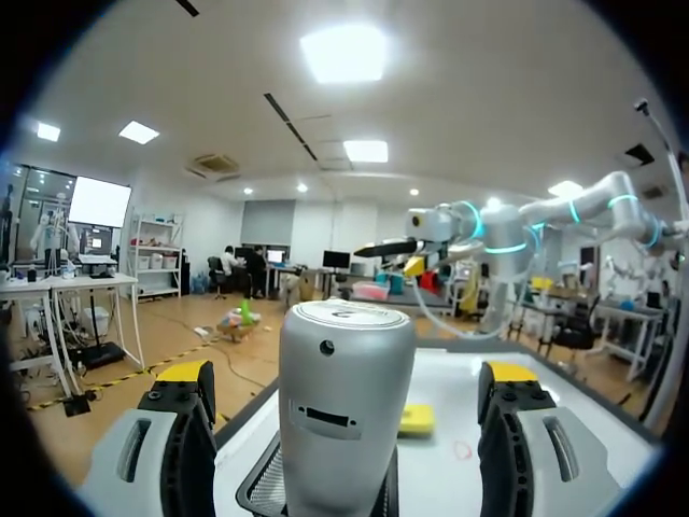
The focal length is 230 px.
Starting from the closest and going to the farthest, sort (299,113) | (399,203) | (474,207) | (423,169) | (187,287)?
(474,207), (299,113), (423,169), (187,287), (399,203)

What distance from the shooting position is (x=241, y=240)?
549.0cm

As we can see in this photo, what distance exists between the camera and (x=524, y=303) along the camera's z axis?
70.35 inches

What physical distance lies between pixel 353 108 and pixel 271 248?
4.12 meters

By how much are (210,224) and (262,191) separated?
5.046 ft

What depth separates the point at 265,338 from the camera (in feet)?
8.24

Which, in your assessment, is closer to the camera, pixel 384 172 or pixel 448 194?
pixel 384 172

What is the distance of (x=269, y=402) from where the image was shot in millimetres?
280

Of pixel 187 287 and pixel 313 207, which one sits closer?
pixel 187 287

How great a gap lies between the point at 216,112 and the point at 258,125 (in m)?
0.61

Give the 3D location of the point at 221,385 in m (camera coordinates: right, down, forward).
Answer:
(-0.974, 0.901, 1.361)

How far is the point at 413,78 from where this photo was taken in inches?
57.68

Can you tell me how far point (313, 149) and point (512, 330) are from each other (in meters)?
3.60

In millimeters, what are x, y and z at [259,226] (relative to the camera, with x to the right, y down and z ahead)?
(-2282, -1007, 5437)

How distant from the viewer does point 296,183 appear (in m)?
4.37

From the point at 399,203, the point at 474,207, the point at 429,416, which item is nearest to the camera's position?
the point at 429,416

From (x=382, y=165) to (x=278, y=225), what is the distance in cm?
306.5

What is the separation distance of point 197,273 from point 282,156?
3.33 meters

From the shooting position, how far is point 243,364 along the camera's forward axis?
1.78 metres

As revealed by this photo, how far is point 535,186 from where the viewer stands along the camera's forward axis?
2.96m

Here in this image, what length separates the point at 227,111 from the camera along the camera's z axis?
193.4cm

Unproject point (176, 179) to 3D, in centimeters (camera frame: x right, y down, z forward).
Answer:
(-369.7, -185.3, 355.2)

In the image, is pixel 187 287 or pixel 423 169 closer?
pixel 423 169
